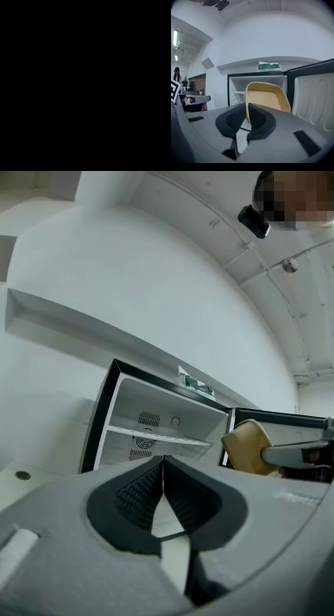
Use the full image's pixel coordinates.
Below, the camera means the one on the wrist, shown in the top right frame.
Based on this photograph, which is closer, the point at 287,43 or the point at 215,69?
the point at 287,43

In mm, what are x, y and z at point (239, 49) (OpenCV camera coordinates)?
(-175, -458, 601)

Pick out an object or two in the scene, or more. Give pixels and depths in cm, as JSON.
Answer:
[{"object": "container", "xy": [266, 100], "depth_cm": 15.5}]

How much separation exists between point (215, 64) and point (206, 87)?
596mm

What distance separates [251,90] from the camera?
5.92 inches

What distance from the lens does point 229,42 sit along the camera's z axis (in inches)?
25.95

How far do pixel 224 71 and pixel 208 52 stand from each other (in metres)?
0.488

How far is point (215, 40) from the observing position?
626 millimetres

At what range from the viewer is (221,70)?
85.8cm

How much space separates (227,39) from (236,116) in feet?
3.815

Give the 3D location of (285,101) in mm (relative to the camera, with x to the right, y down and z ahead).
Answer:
(121, 71, 153)

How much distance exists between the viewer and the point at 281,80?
27.3 cm

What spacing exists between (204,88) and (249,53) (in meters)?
1.635

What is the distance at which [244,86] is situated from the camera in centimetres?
52.0

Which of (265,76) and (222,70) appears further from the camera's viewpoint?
(222,70)

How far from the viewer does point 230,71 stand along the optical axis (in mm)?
825

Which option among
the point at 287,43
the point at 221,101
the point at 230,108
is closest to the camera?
the point at 230,108

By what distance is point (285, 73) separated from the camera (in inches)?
9.23
